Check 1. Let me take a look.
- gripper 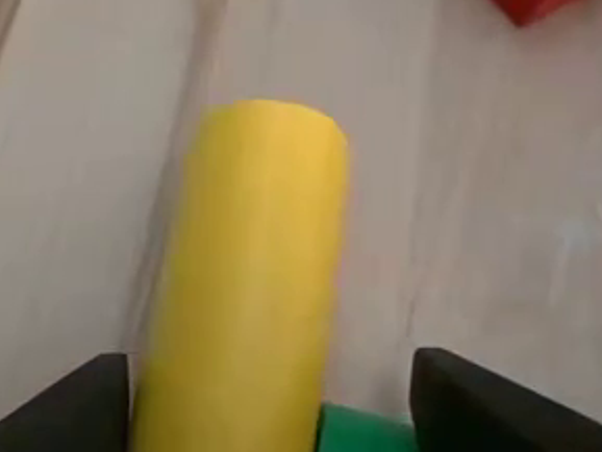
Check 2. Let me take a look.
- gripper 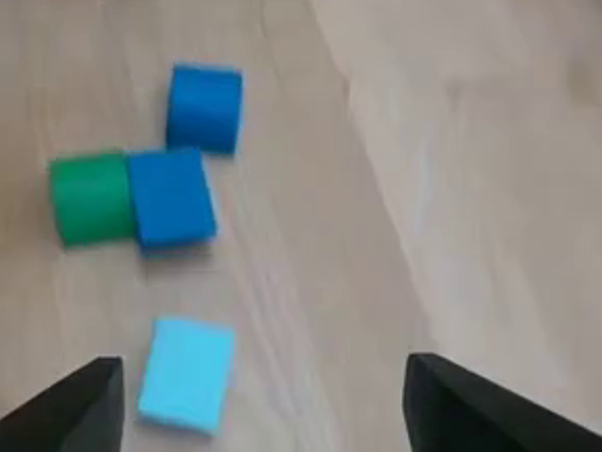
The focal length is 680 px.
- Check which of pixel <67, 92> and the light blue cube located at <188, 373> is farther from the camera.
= pixel <67, 92>
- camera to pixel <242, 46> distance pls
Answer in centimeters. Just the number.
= 31.8
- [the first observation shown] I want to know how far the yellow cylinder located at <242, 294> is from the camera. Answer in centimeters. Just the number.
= 9.9
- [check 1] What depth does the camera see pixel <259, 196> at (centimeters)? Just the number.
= 10.5
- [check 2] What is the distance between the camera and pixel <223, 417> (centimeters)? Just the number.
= 24.3
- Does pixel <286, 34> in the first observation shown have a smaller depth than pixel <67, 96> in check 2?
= Yes
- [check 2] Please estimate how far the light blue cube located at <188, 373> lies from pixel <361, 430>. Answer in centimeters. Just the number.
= 6.9
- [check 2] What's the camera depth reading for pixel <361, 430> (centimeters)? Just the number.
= 25.0
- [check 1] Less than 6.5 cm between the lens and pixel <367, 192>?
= No
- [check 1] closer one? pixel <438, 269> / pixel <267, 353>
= pixel <267, 353>
